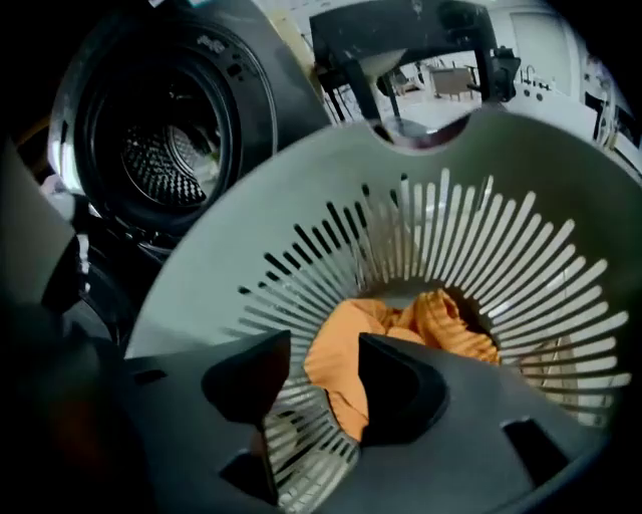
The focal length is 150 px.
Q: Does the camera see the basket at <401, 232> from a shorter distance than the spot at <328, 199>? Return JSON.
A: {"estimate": false}
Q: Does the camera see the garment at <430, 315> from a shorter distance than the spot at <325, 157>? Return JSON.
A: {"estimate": false}
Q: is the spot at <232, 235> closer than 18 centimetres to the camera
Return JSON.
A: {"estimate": true}
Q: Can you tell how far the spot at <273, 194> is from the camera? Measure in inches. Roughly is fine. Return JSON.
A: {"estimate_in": 5}
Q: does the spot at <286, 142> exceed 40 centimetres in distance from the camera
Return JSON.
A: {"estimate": false}
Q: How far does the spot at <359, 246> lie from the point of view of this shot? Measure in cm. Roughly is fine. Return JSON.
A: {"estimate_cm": 20}
